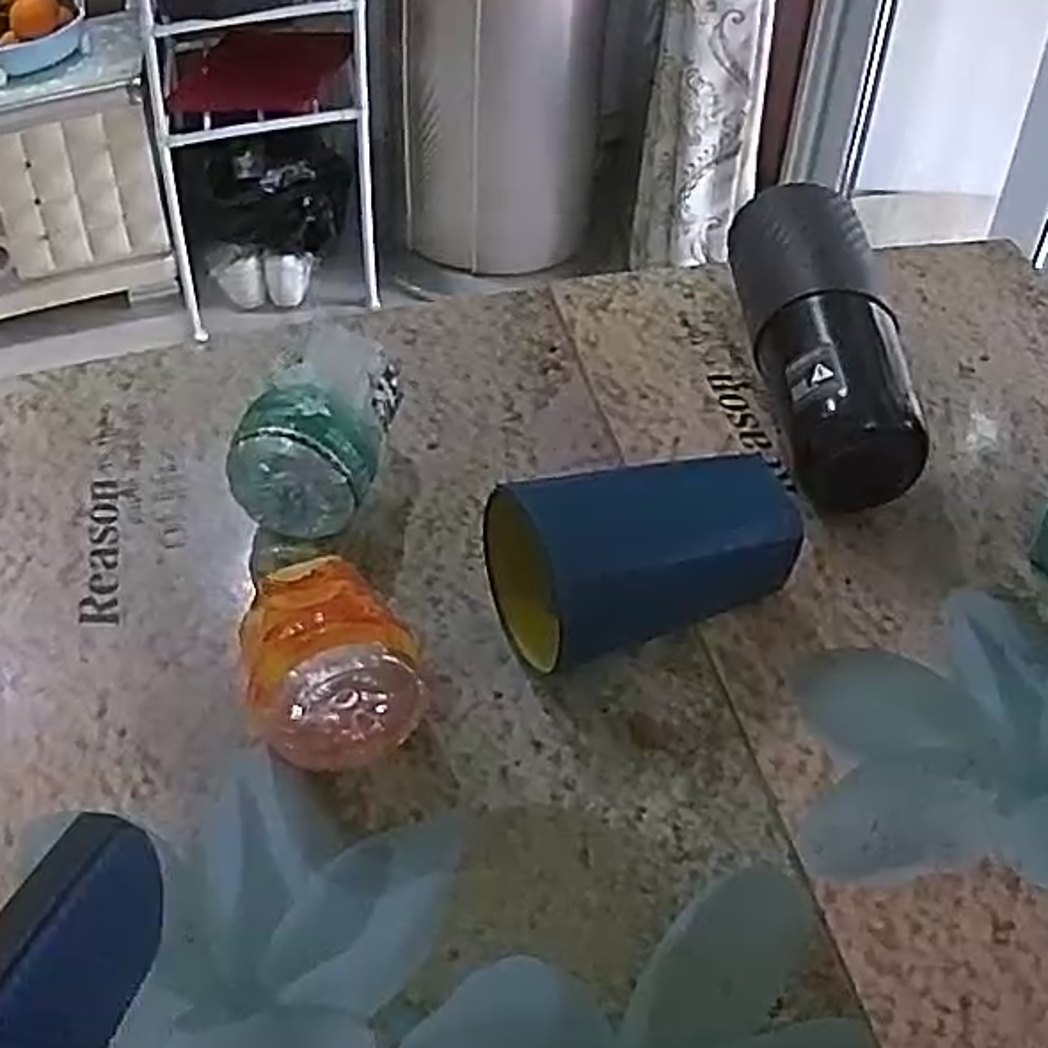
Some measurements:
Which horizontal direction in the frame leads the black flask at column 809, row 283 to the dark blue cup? left
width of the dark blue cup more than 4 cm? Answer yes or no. yes
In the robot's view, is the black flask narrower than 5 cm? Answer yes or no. no
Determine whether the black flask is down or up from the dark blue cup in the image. up
